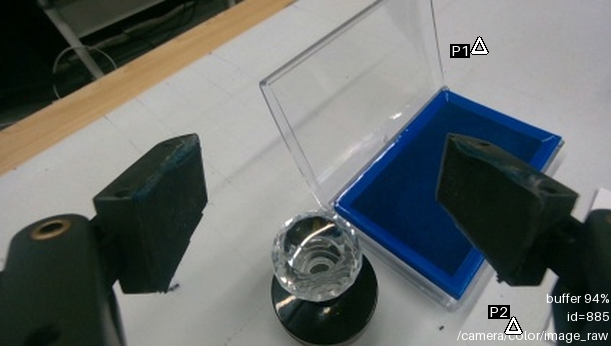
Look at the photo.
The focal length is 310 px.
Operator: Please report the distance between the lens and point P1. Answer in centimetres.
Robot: 29.1 cm
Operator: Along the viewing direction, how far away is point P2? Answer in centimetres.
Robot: 15.5 cm
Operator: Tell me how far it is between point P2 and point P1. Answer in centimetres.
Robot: 24.6 cm
